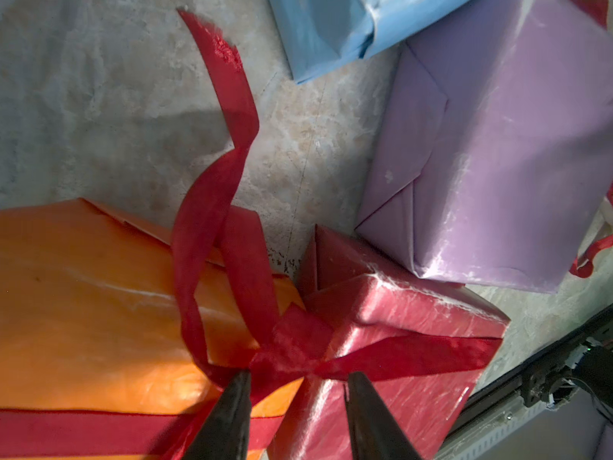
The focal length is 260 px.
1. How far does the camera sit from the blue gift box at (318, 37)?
4.7 inches
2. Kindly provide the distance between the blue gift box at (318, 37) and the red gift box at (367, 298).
4.7 inches
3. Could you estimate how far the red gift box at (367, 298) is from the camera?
5.2 inches
